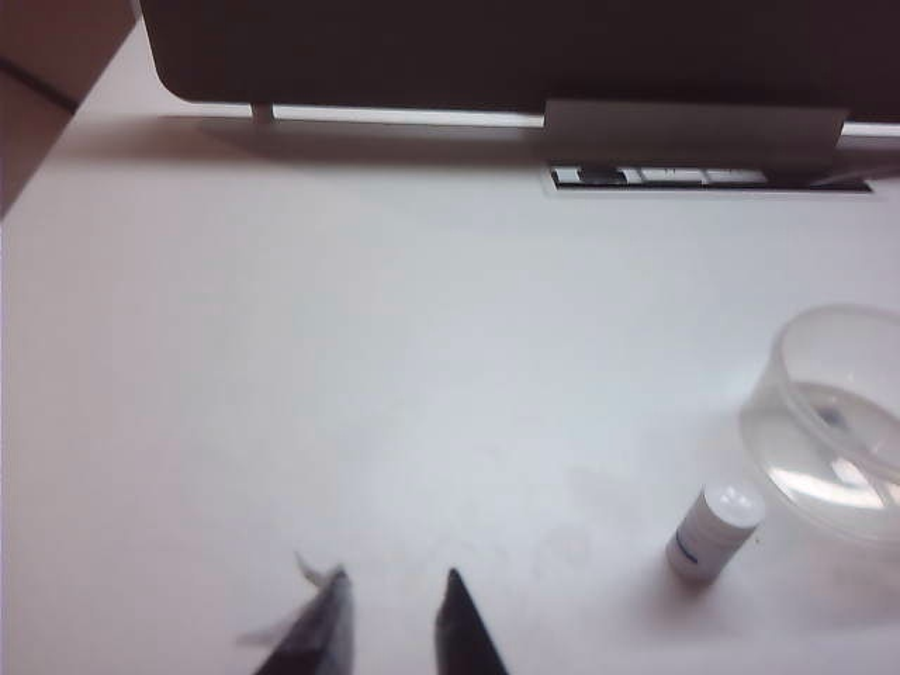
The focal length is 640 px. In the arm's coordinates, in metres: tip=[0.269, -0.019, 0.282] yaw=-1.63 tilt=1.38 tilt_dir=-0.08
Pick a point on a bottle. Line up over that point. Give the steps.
Bottle: pixel (716, 532)
Spot straight below the gripper: below the image
Error right in the image ≈ 0.160 m
Error up in the image ≈ 0.147 m
Image right, in the arm's axes = (cos(yaw), sin(yaw)) = (cos(-1.63), sin(-1.63)) = (-0.059, -0.998)
Image up, in the arm's axes = (-sin(yaw), cos(yaw)) = (0.998, -0.059)
Move = error right · image right + error up · image up = 0.160 · (-0.059, -0.998) + 0.147 · (0.998, -0.059) = (0.137, -0.168) m
Target = tip + move = (0.269, -0.019) + (0.137, -0.168) = (0.406, -0.187) m
Distance to move = √(0.137² + (-0.168)²) = 0.217 m
Lined up before moving (within 0.02 m)? 0.217 ≥ 0.02, so no
